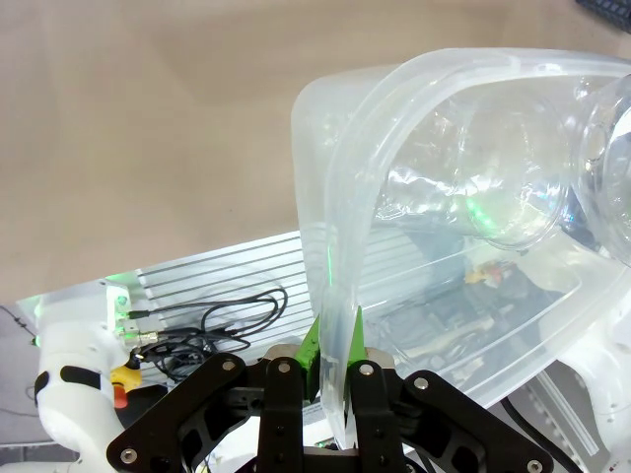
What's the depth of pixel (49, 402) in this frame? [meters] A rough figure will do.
That's 0.32 meters.

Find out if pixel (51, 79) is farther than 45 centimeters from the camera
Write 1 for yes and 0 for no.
0

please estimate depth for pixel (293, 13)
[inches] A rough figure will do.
Looks like 10 inches.

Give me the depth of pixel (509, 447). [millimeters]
That's 76 millimeters.

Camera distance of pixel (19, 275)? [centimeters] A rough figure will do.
Maybe 29 centimeters.

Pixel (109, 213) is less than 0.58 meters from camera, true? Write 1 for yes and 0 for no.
1

